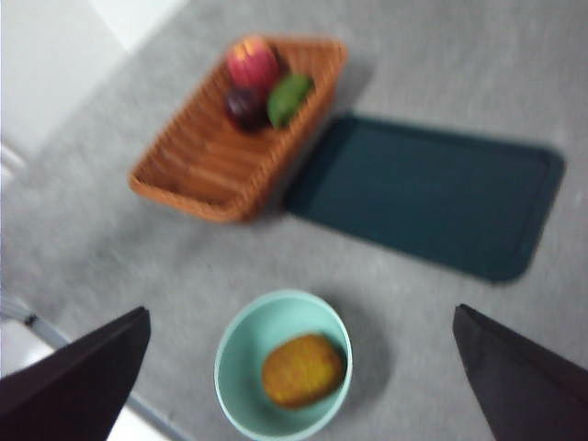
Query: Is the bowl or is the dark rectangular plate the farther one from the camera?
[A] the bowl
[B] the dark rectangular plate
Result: B
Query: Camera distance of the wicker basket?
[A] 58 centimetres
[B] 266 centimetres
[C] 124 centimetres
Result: A
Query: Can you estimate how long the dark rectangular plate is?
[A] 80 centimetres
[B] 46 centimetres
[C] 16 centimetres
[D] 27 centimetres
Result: D
